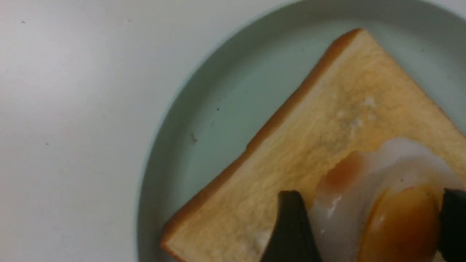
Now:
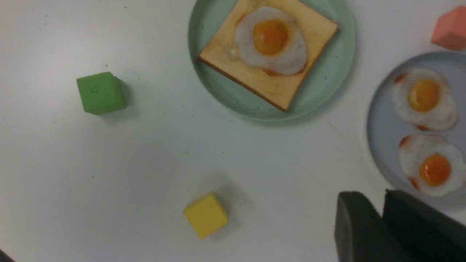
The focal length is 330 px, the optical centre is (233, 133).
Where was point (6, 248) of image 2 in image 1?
out of view
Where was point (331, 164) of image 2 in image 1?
out of view
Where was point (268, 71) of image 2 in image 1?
out of view
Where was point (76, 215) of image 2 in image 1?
out of view
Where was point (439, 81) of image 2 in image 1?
out of view
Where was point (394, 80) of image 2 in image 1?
out of view
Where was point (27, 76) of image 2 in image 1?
out of view
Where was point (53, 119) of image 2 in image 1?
out of view
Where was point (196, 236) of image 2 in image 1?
out of view
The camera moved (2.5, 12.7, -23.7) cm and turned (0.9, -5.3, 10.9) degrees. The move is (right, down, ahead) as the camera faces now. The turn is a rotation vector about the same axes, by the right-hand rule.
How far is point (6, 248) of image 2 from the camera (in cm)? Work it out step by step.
In image 1: out of view, so can't triangulate
Depth by eye ≈ 38.0 cm
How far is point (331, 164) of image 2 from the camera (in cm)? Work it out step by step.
In image 1: out of view, so can't triangulate
Depth by eye ≈ 41.6 cm
